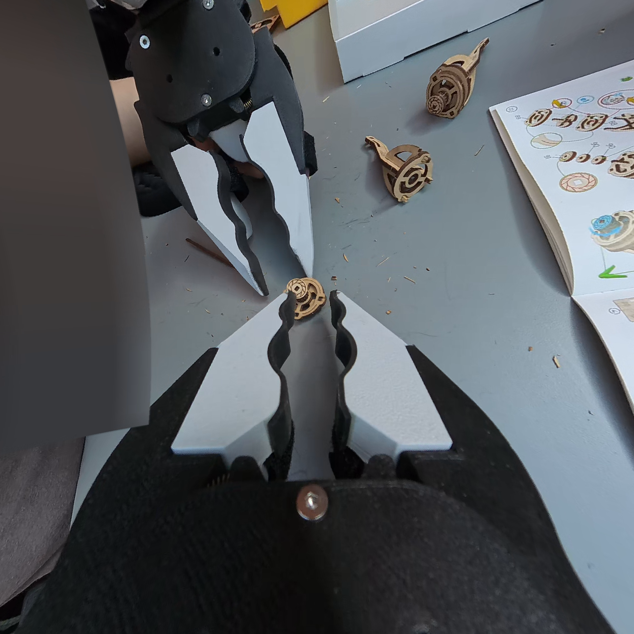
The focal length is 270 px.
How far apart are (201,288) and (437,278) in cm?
18.2

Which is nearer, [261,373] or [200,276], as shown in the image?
[261,373]

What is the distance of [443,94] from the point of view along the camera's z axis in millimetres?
188

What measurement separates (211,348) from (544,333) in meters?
0.154

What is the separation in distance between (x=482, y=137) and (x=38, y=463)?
0.371m

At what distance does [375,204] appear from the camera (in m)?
0.197

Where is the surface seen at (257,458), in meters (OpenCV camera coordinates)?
(-0.016, 0.038, 0.071)

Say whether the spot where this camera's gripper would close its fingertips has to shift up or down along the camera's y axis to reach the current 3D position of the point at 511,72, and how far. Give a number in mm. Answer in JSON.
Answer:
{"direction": "up", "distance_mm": 169}

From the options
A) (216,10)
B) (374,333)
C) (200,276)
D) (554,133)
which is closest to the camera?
(374,333)

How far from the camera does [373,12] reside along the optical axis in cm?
29.4

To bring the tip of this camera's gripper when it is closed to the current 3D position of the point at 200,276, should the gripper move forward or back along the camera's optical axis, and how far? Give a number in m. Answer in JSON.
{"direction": "forward", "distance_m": 0.078}

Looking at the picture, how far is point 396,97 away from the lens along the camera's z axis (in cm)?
23.2

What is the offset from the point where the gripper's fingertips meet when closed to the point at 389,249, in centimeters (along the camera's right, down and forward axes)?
(5.0, -3.2, 2.5)

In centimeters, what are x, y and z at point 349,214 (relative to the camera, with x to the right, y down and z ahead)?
(2.5, -7.8, 20.1)

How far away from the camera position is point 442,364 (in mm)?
142

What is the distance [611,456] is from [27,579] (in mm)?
351

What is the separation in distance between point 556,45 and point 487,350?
0.786 feet

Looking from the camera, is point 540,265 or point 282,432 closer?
point 282,432

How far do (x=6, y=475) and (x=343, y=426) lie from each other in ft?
0.723

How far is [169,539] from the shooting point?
4.5cm

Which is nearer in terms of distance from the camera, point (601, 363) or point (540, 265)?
point (601, 363)

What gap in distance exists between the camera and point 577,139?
0.507 feet

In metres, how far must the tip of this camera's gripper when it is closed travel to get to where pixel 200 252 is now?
0.147

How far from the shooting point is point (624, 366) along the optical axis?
110 millimetres

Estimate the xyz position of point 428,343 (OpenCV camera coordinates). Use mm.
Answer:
(62, 15, 148)

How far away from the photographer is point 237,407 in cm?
7.3

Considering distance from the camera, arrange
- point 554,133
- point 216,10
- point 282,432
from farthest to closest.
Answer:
point 554,133, point 216,10, point 282,432
